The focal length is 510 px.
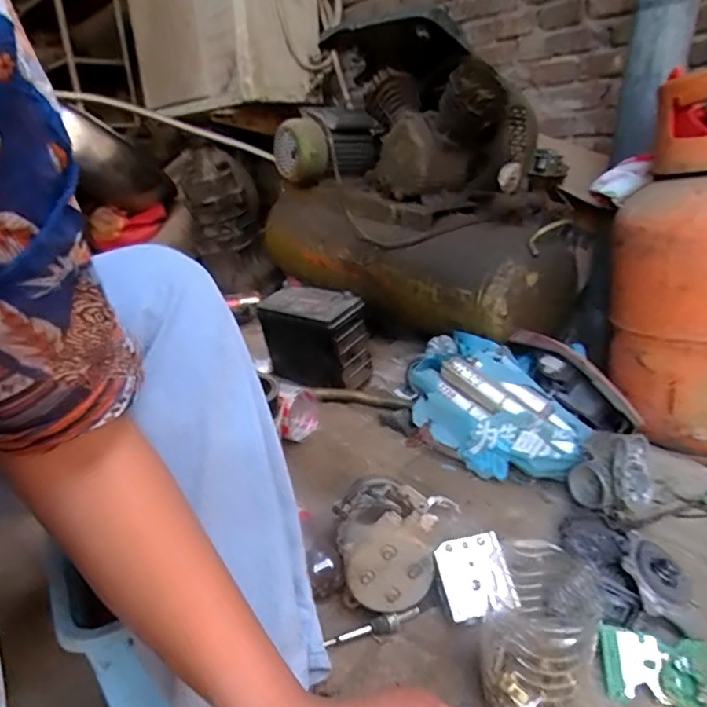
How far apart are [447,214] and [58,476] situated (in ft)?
3.473

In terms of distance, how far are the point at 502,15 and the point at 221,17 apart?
2.965 feet

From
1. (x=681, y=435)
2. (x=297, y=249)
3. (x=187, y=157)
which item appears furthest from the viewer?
(x=187, y=157)

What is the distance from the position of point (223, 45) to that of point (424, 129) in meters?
0.948

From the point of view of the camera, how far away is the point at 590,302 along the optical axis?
1302 mm

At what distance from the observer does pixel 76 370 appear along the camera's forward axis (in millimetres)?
294

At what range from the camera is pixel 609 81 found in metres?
1.299

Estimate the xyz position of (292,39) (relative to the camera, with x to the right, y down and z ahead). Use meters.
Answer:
(-0.210, -1.085, 1.775)

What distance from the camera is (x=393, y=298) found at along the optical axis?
1.352m

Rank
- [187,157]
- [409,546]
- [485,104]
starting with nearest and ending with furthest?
[409,546]
[485,104]
[187,157]

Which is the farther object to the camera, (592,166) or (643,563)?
(592,166)

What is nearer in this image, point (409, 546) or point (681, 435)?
point (409, 546)

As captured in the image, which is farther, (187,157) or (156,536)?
(187,157)

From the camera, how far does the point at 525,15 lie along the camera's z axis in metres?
1.458

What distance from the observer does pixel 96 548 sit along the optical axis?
316mm

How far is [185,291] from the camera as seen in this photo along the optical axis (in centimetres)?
43.4

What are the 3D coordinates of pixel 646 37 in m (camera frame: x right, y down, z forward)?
(0.651, -0.703, 1.142)

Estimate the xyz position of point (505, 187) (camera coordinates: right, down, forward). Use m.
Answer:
(0.323, -0.354, 1.093)

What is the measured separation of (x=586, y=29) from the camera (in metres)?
1.393

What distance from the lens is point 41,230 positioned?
24.3 centimetres

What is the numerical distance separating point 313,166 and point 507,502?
1.059m

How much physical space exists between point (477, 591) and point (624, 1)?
4.746 feet

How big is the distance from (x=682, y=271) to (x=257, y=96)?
148.9 cm
